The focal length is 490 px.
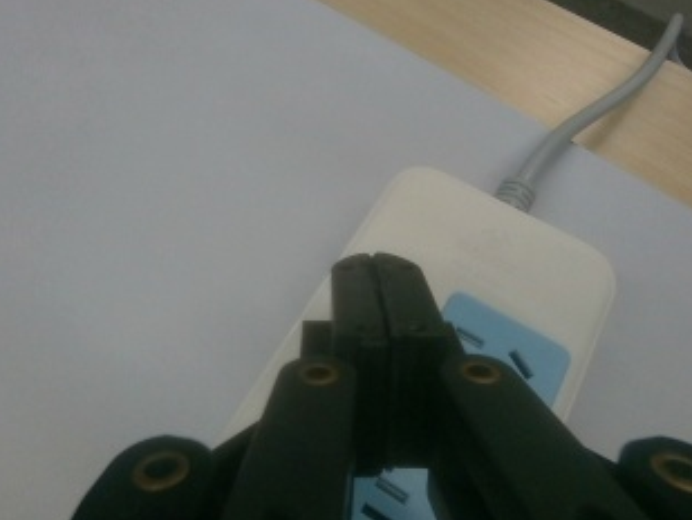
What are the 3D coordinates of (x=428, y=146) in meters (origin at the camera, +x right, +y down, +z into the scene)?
(0.033, -0.045, 0.194)

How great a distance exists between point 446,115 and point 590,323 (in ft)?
0.342

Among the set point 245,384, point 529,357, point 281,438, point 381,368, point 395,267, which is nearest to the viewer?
point 281,438

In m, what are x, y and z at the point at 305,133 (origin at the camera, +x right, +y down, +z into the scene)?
(-0.016, -0.050, 0.192)

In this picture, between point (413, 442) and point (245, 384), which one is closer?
point (413, 442)

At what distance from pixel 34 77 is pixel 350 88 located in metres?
0.130

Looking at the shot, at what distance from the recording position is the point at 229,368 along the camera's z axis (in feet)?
0.500

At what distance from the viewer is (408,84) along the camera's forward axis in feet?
0.678

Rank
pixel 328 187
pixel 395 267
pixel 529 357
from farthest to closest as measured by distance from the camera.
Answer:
pixel 328 187
pixel 529 357
pixel 395 267

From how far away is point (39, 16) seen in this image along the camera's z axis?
20.6cm

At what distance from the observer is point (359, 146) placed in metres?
0.191

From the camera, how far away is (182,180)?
7.05 inches

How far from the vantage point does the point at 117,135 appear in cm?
18.5

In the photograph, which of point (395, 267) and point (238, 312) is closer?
point (395, 267)

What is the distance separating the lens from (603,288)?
0.140 meters

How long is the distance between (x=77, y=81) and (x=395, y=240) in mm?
150

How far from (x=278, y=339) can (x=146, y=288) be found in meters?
0.048

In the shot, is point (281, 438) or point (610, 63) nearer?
point (281, 438)

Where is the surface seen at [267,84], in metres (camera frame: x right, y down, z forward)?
(-0.033, -0.073, 0.201)

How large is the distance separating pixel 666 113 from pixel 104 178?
10.04 inches

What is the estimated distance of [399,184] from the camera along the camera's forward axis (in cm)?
15.2

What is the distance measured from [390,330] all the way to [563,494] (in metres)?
0.036

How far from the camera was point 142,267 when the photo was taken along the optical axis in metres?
0.164
